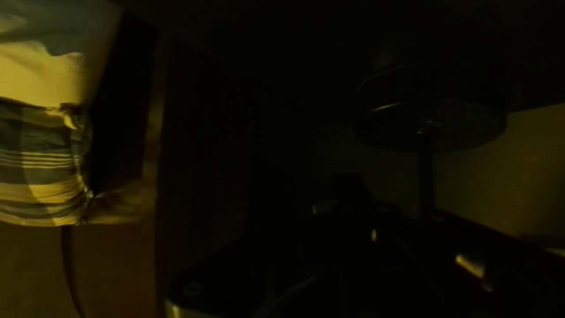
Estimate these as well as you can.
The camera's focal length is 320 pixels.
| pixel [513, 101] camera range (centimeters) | 27.0 |
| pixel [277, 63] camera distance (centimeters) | 25.5 |
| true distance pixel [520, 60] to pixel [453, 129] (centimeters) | 7.1 |
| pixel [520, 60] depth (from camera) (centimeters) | 21.6 |
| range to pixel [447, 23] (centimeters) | 19.0 |
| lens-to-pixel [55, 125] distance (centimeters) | 54.2 |
